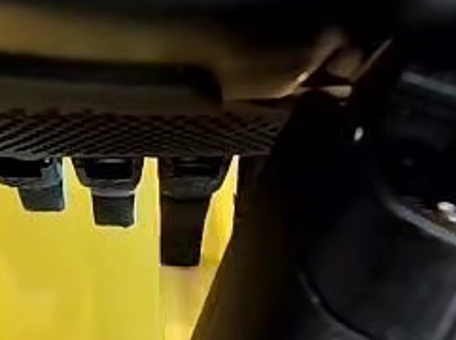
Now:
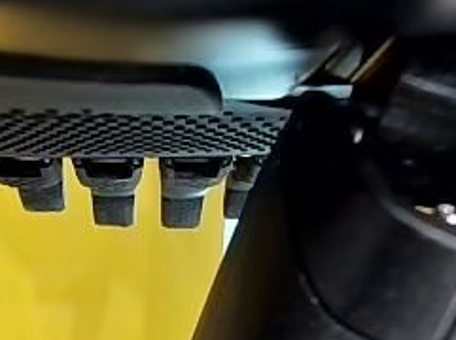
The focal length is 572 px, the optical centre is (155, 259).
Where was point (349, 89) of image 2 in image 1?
on the gripper
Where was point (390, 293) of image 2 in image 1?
on the gripper
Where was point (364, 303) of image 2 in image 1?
on the gripper
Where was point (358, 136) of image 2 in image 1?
on the gripper
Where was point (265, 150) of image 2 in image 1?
on the gripper
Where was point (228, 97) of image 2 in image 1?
on the gripper
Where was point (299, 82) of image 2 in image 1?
on the gripper
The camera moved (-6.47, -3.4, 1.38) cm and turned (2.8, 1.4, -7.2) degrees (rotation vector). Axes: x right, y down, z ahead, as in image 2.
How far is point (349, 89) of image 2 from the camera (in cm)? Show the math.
In image 1: it moves with the camera, so can't triangulate
Depth ≈ 7.0 cm
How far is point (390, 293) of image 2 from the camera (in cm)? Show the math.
In image 1: it moves with the camera, so can't triangulate
Depth ≈ 6.5 cm
